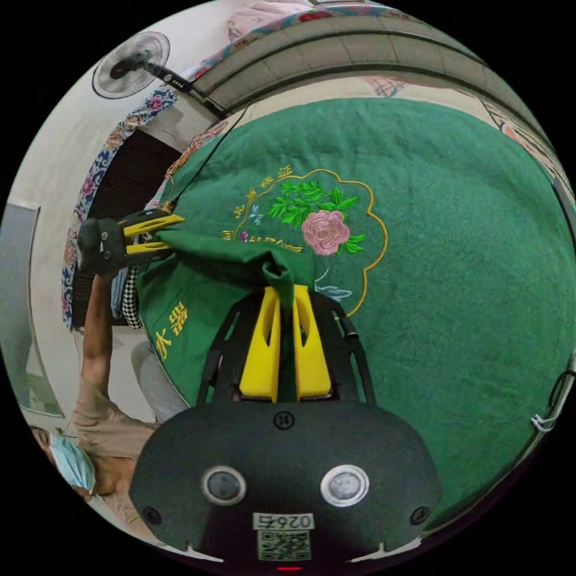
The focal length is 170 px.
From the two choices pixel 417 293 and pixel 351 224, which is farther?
pixel 351 224

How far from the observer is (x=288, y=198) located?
244 millimetres

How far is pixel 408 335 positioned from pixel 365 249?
0.342ft

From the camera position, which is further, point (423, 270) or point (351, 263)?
point (351, 263)

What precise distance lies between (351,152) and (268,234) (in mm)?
186

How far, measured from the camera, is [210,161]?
415mm

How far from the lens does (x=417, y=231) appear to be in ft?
0.471

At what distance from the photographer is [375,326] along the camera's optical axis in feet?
0.528

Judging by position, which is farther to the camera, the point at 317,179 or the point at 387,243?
the point at 317,179

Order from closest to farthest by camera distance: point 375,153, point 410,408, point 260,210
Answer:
point 410,408 → point 375,153 → point 260,210

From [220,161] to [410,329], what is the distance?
585mm

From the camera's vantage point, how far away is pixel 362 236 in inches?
7.03

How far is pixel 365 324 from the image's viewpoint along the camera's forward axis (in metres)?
0.167

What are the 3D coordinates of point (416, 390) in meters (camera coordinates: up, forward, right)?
(-0.103, 0.125, 0.133)

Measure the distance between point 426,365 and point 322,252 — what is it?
0.575ft

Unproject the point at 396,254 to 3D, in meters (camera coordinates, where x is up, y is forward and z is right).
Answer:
(0.038, 0.156, 0.116)

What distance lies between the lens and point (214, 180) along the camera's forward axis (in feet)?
1.324

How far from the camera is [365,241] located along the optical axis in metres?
0.176

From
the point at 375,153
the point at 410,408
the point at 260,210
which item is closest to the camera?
the point at 410,408

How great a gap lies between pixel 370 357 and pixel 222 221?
36.0 centimetres

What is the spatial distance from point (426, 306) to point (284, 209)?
0.760ft

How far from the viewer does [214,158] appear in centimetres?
40.5

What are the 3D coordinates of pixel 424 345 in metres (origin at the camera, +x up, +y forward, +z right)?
(-0.055, 0.129, 0.137)
